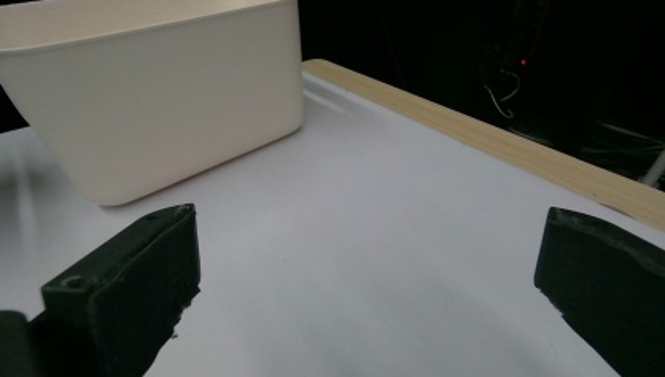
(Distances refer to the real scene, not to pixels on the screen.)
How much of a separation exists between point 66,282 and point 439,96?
5.112 feet

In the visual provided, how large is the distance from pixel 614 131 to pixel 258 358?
66.32 inches

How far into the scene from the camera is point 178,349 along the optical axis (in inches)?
8.51

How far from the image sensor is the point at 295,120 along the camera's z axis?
1.309 ft

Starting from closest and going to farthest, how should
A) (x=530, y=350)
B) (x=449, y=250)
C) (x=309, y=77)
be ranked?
(x=530, y=350) < (x=449, y=250) < (x=309, y=77)

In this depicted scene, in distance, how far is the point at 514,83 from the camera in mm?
1515

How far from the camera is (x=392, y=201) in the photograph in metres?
0.32

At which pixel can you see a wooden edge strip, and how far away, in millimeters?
(505, 150), 411 millimeters

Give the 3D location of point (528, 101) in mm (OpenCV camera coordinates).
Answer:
(882, -394, 1547)

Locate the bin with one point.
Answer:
(155, 86)

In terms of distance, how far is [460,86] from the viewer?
142.2cm

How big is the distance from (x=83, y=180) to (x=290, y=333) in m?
0.22

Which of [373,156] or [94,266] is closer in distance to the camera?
[94,266]

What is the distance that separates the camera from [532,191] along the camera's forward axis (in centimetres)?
32.1

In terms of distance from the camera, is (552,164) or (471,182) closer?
(471,182)

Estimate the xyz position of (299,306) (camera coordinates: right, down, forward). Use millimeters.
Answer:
(-23, 81, 238)

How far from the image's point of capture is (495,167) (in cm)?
35.2

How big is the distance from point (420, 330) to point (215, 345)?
0.13 metres

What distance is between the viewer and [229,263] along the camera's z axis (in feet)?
0.88
